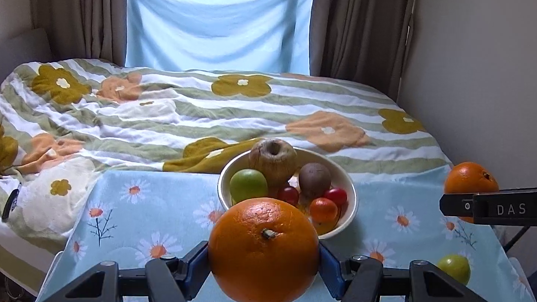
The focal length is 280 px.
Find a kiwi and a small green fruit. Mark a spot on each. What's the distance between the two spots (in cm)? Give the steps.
Kiwi: at (313, 178), depth ≈ 39.9 cm
Small green fruit: at (249, 183), depth ≈ 36.5 cm
Offset in the image plane ≈ 9.1 cm
Depth offset = 39.9 − 36.5 = 3.4 cm
Total distance = √(offset in the image plane² + depth offset²) = √(9.1² + 3.4²) = 9.7 cm
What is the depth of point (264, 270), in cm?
11.4
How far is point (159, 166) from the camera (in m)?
0.747
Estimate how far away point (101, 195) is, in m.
0.387
